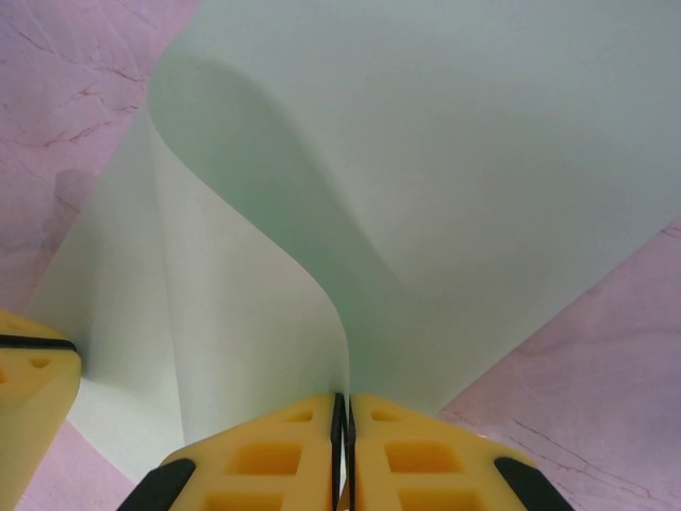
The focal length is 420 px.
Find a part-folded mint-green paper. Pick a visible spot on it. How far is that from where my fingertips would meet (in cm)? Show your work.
Where the fingertips would meet: at (342, 414), depth ≈ 9.3 cm
Part-folded mint-green paper: at (353, 192), depth ≈ 8.9 cm
Ahead = object depth − fingertip depth = 8.9 − 9.3 = -0.4 cm
Right of the fingertips ≈ 0.2 cm
Down from the fingertips ≈ -4.9 cm
Straight-line distance = √(ahead² + right² + down²) = √((-0.4)² + 0.2² + (-4.9)²) = 4.9 cm
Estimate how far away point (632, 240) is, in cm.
7.8
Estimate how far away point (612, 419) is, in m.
0.086
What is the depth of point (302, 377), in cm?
10.0
